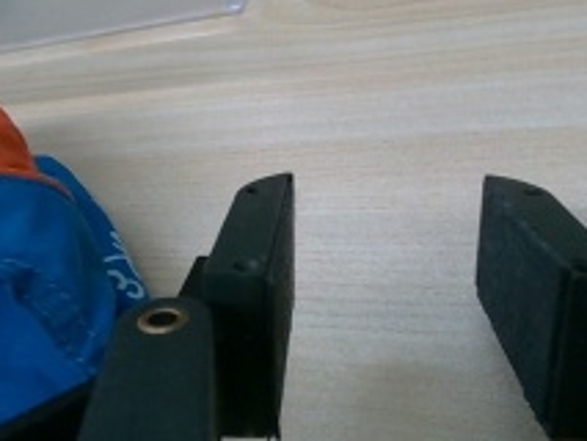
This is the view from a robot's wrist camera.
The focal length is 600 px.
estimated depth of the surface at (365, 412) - 0.116 meters
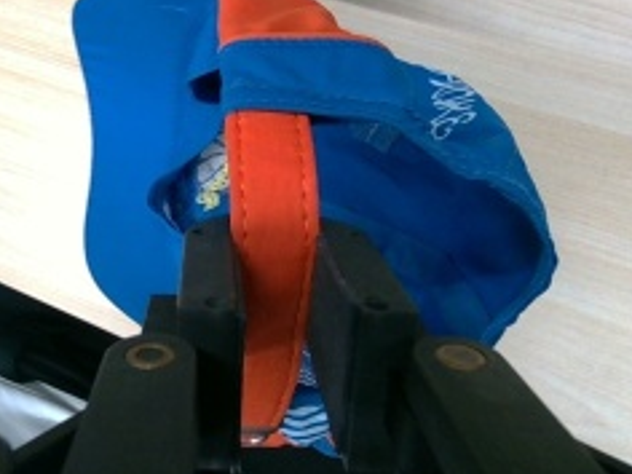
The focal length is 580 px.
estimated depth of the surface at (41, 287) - 0.350 meters
